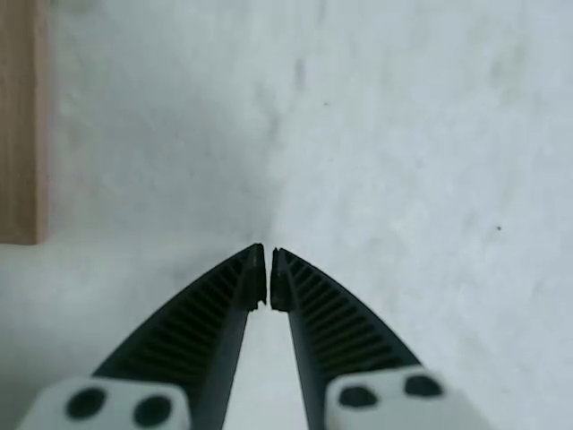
distance camera to the spot at (48,274): 0.131 m
direct distance the spot at (491,270)–the spot at (377,147): 0.057 m
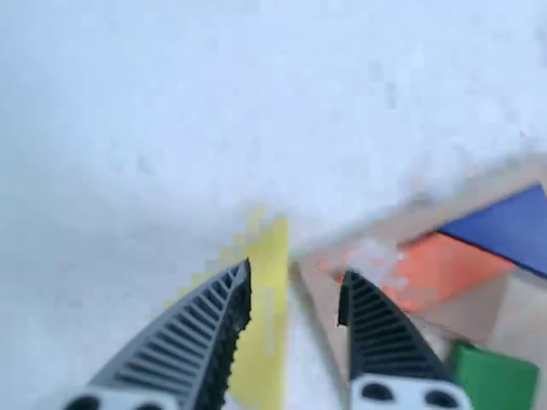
distance camera to the spot at (54,59): 0.154 m
direct distance the spot at (175,259)–the spot at (20,148): 0.078 m
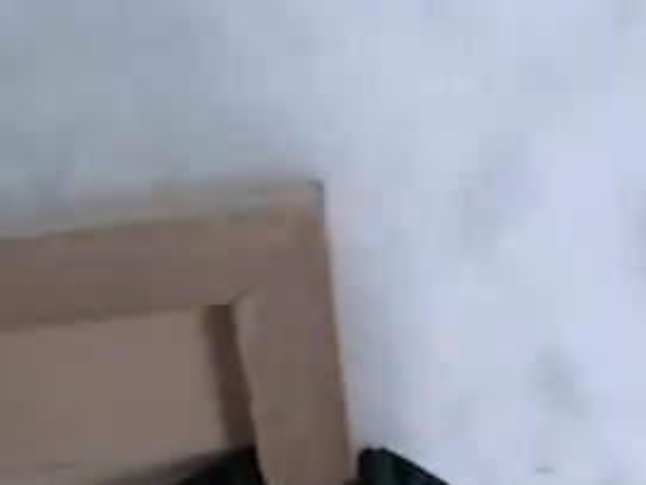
distance camera to the spot at (118,423): 0.135 m
direct distance the spot at (75,1)–the spot at (462,114): 0.043 m
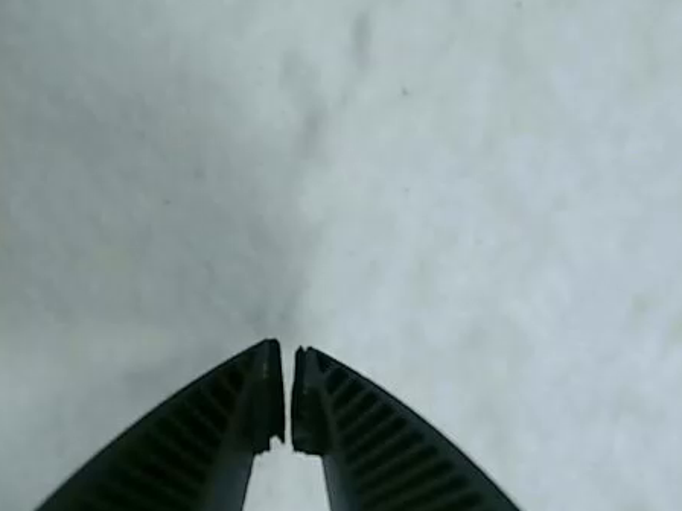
distance camera to the spot at (334,113): 0.122 m
direct distance the spot at (334,113)–the spot at (393,148): 0.012 m
